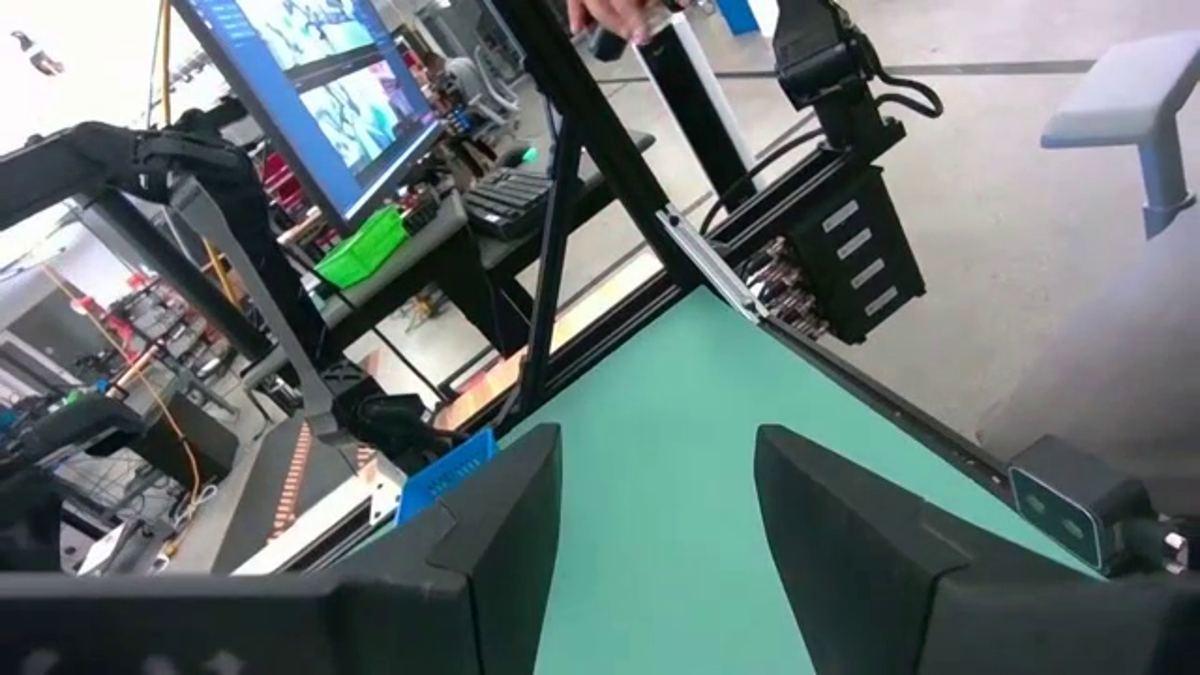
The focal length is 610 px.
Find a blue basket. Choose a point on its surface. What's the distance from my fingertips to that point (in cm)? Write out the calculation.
Where the fingertips would meet: pixel (661, 449), depth: about 11.0 cm
Blue basket: pixel (419, 486), depth: about 58.9 cm
Forward = object depth - fingertip depth = 58.9 - 11.0 = 47.9 cm
Right of the fingertips: about -19.1 cm
Down from the fingertips: about 12.0 cm
Total distance = sqrt(forward^2 + right^2 + down^2) = sqrt(47.9^2 + (-19.1)^2 + 12.0^2) = 52.9 cm
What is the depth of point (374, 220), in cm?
100.8
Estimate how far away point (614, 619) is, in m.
0.410
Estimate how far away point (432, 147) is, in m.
1.301
